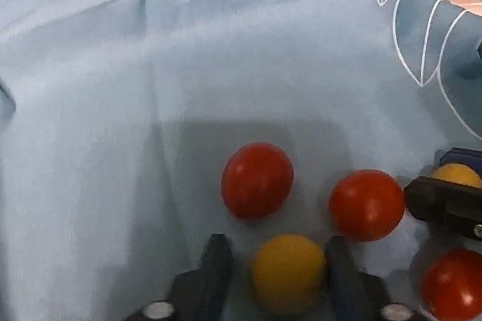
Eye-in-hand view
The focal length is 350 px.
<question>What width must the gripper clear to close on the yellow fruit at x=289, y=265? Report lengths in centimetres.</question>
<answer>2.4 cm</answer>
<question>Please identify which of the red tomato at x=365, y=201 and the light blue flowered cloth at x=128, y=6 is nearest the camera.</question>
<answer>the red tomato</answer>
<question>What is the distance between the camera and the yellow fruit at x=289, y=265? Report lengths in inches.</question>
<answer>4.2 in</answer>
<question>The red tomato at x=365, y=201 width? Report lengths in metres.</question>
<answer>0.028 m</answer>
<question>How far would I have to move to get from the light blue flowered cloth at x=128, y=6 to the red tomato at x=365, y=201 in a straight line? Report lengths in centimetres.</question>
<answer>14.7 cm</answer>
